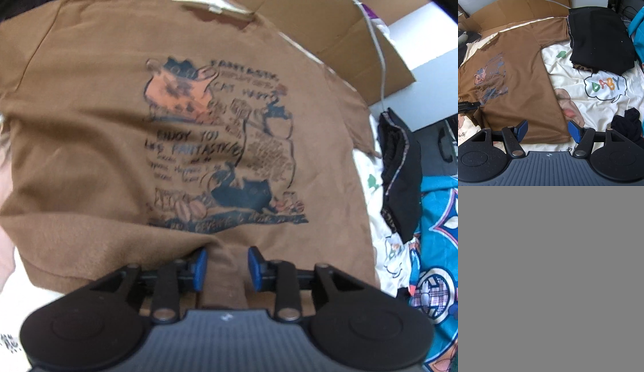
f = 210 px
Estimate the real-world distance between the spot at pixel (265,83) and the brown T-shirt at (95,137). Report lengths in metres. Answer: 0.244
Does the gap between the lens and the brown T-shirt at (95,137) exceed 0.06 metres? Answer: yep
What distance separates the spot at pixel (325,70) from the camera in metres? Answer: 0.389
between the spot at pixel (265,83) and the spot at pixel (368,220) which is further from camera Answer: spot at pixel (368,220)
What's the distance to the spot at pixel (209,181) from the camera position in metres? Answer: 0.203
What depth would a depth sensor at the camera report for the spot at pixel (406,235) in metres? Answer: 0.402
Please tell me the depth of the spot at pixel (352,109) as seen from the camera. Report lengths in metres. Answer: 0.405
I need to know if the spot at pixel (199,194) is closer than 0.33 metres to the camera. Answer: yep
